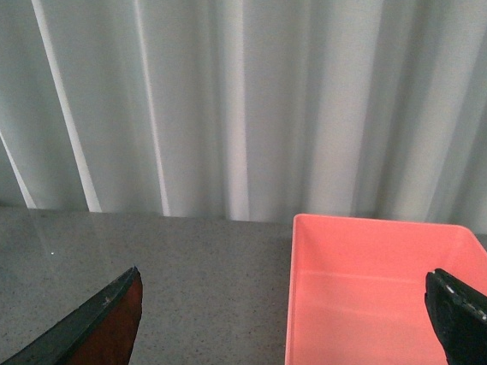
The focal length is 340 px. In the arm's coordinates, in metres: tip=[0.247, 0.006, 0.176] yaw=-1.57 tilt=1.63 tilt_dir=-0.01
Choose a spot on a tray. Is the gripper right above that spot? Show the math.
Tray: at (363, 344)
Spot straight below the gripper: below the image
Offset right in the image: about 0.125 m
Offset up in the image: about 0.216 m
Image right, in the arm's axes = (cos(yaw), sin(yaw)) = (cos(-1.57), sin(-1.57)) = (0.001, -1.000)
Image up, in the arm's axes = (-sin(yaw), cos(yaw)) = (1.000, 0.001)
Move = offset right * image right + offset up * image up = 0.125 * (0.001, -1.000) + 0.216 * (1.000, 0.001) = (0.216, -0.125) m
Target = tip + move = (0.247, 0.006) + (0.216, -0.125) = (0.463, -0.119) m
Length of the move = sqrt(0.216^2 + (-0.125)^2) = 0.250 m
Lined up (within 0.02 m)? 0.250 >= 0.02, so no
